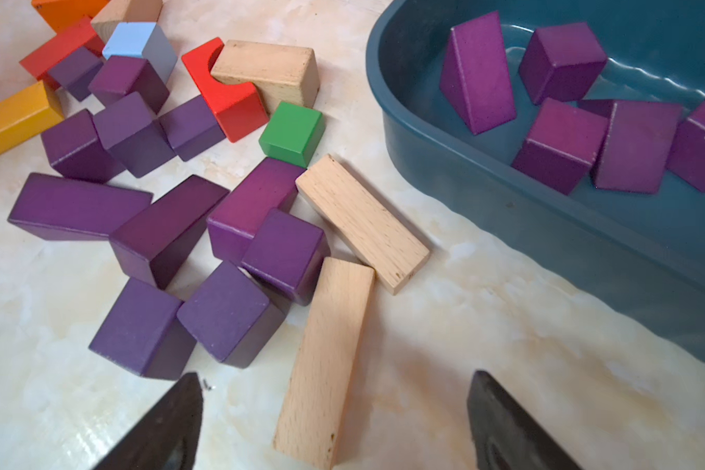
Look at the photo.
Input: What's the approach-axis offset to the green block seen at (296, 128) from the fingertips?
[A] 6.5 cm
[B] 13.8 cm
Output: B
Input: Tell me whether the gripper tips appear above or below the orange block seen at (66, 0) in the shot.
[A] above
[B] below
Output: B
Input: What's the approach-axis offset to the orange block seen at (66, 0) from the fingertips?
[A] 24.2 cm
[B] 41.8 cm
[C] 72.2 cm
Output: A
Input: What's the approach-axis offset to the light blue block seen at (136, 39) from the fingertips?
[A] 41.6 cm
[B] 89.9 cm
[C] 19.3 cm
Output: C
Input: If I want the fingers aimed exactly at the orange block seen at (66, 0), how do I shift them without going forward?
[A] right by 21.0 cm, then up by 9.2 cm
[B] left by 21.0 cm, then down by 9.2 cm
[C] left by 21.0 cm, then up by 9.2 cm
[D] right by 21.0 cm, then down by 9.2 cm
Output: C
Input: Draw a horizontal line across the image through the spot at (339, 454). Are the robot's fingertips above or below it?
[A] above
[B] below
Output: A
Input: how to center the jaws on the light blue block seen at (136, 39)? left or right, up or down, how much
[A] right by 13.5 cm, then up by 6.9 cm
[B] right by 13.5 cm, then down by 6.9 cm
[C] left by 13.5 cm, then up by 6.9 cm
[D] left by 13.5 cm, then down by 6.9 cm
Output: C
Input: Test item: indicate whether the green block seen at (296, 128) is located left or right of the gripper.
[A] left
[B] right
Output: A
